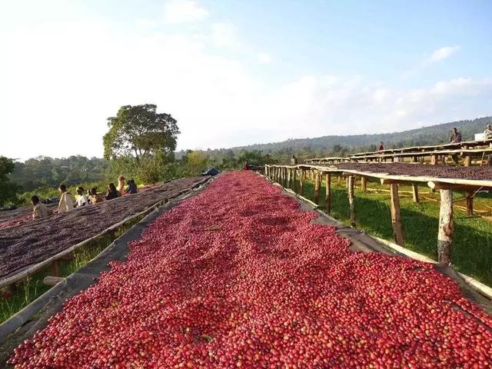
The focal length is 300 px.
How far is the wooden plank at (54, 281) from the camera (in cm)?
459.8
